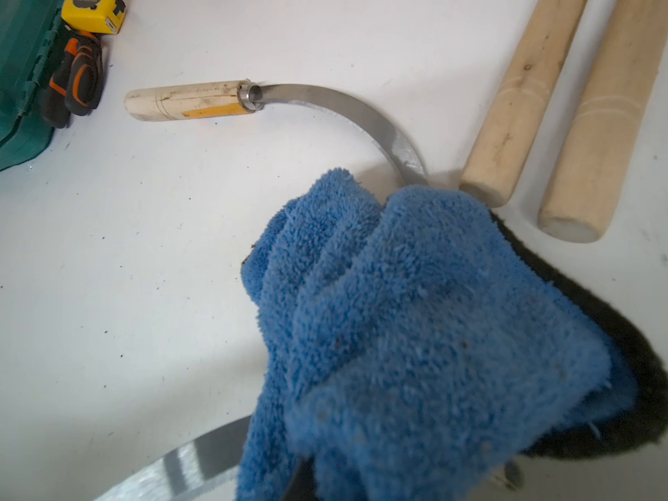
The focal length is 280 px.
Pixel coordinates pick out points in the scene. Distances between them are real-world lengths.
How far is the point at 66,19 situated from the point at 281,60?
321 millimetres

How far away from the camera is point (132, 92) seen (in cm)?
27.6

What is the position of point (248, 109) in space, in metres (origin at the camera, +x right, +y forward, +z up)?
(-0.064, 0.220, 0.101)

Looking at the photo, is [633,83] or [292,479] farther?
[633,83]

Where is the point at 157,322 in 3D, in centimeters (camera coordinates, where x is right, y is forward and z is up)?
(-11.9, 20.5, -4.5)

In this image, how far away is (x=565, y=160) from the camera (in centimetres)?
10.9

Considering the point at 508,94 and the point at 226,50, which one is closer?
the point at 508,94

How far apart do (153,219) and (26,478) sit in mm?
182

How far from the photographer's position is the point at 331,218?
0.360ft

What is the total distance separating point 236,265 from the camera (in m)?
0.19

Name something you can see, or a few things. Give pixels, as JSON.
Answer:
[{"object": "blade", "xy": [194, 469]}]

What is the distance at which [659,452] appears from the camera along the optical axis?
88mm

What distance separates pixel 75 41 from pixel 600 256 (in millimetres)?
546

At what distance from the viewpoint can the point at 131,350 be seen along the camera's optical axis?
0.681 feet

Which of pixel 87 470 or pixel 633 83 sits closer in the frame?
pixel 633 83

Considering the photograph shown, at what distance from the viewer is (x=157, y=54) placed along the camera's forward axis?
0.32 meters

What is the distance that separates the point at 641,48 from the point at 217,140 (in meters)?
0.26

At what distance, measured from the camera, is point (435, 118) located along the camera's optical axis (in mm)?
155
